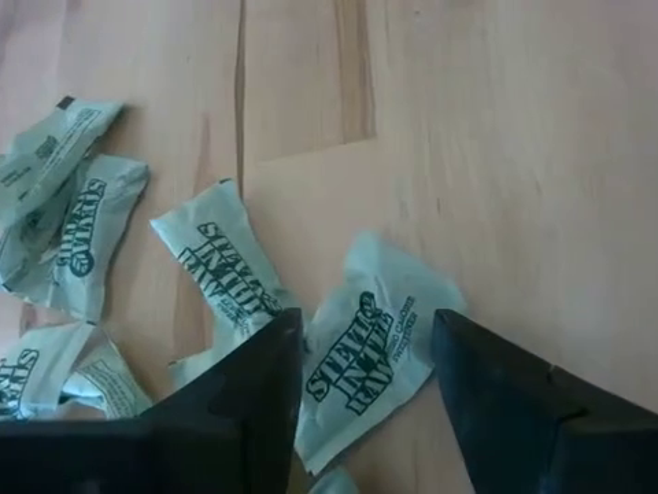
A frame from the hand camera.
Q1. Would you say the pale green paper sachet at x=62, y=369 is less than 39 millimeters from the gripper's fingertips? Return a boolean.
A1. False

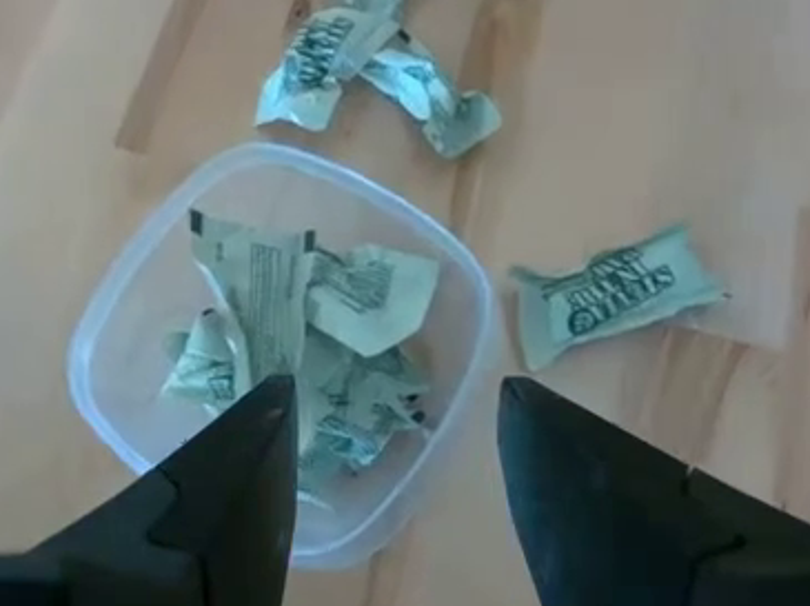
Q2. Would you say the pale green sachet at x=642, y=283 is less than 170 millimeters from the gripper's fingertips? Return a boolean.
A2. True

